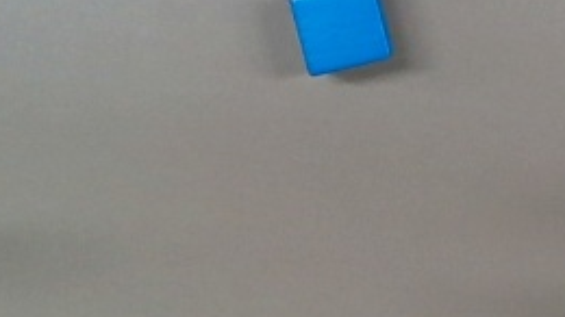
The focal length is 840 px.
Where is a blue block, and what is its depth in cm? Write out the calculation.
Position in the image: (342, 31)
Edge pixels: (297, 36), (384, 15)
Size in the image = sqrt((384 - 297)^2 + (36 - 15)^2) = 89 px
Physical size ≈ 5.2 cm
Depth = focal length * physical size / size in the image = 840 * 5.2 / 89 = 49.1 cm
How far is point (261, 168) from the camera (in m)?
0.56
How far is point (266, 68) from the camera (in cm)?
54.4
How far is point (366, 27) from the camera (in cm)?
48.8
